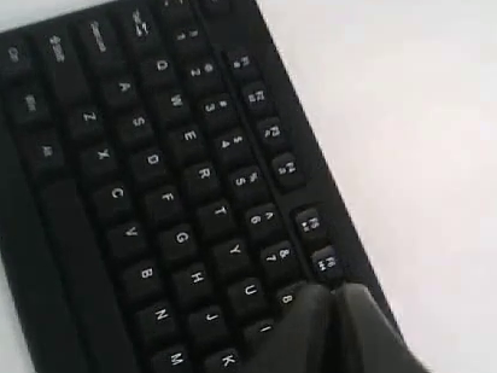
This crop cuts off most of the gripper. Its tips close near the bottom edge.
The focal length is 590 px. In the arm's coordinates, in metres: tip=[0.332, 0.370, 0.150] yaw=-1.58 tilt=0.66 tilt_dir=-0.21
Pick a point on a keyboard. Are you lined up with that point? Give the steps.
Keyboard: pixel (165, 205)
Going straight down, the gripper lands at: (269, 365)
Offset right in the image ~ -0.049 m
Offset up in the image ~ 0.065 m
Image right, in the arm's axes = (cos(yaw), sin(yaw)) = (cos(-1.58), sin(-1.58)) = (-0.009, -1.000)
Image up, in the arm's axes = (-sin(yaw), cos(yaw)) = (1.000, -0.009)
Move = offset right * image right + offset up * image up = -0.049 * (-0.009, -1.000) + 0.065 * (1.000, -0.009) = (0.065, 0.048) m
New position = tip + move = (0.332, 0.370) + (0.065, 0.048) = (0.397, 0.418) m
Length of the move = sqrt(0.065**2 + 0.048**2) = 0.081 m
Lined up (within 0.02 m)? 0.081 >= 0.02, so no
